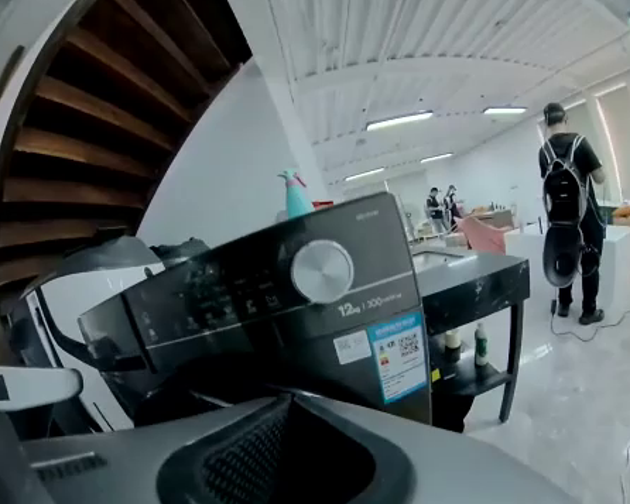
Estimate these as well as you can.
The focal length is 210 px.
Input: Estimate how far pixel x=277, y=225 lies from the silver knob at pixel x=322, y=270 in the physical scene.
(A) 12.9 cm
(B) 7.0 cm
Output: B
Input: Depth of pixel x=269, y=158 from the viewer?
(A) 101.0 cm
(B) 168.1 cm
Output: B
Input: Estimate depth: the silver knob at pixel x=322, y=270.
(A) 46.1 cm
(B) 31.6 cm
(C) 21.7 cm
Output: C
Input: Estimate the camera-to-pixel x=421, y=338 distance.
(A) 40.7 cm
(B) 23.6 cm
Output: B
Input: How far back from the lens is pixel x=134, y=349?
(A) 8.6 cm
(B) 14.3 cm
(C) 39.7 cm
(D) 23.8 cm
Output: D
